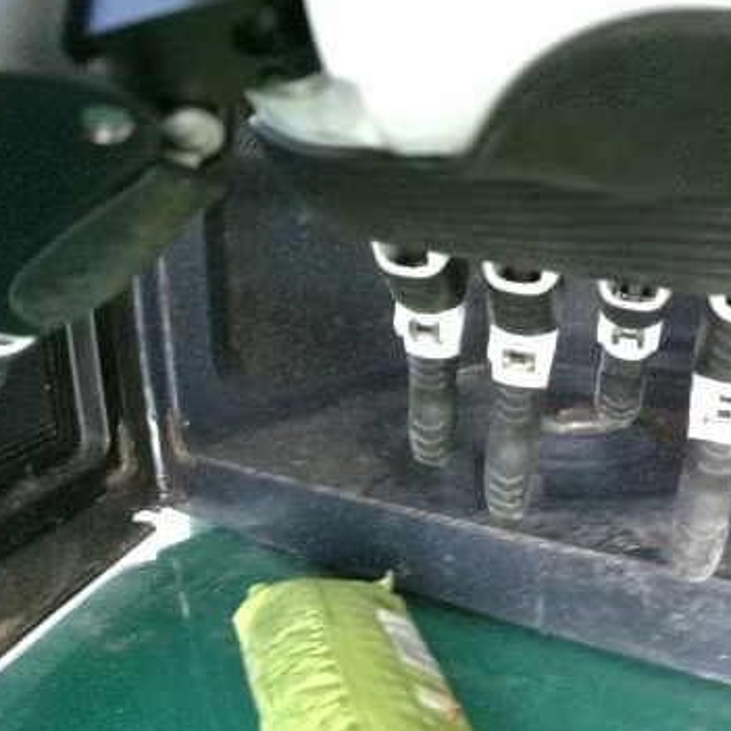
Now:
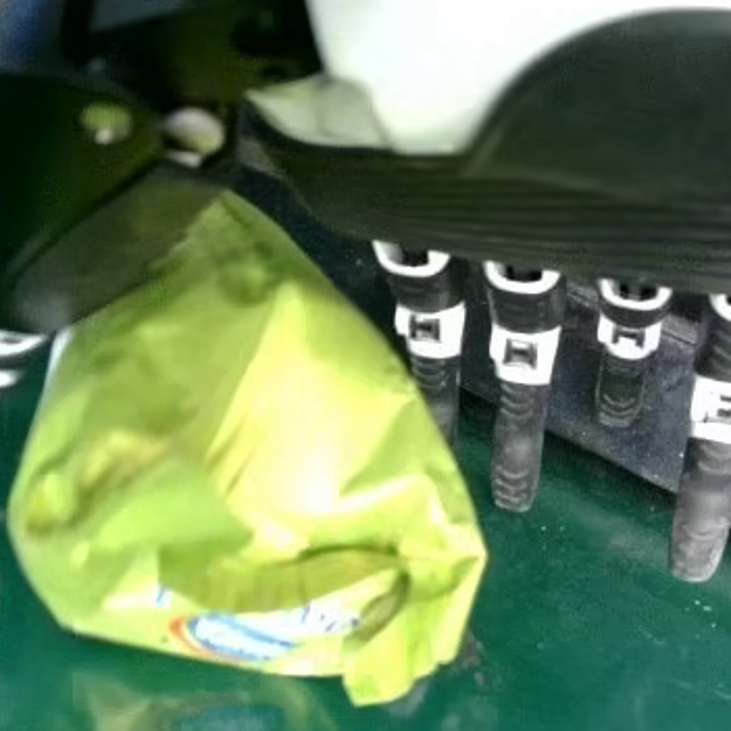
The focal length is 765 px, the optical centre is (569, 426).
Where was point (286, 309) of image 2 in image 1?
out of view
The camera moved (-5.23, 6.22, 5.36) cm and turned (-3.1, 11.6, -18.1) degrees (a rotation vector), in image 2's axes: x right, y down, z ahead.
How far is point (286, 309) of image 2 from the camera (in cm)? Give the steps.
In image 1: out of view, so can't triangulate
Depth by eye: about 7.9 cm
